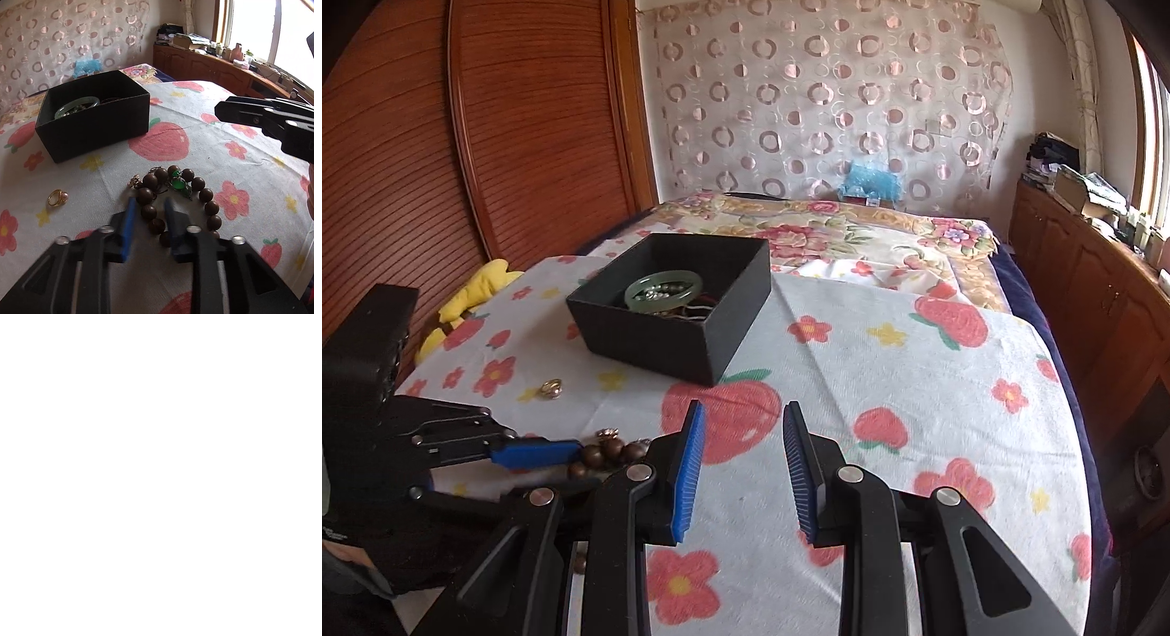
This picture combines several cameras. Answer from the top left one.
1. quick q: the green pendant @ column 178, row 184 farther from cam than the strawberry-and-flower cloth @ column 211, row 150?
Nope
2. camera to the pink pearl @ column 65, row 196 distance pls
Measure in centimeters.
11.9
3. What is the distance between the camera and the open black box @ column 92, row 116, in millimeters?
136
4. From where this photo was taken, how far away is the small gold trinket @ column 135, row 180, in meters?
0.139
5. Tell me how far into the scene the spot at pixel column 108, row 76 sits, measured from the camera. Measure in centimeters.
21.8
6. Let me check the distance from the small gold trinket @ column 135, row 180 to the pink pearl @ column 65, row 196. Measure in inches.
2.8
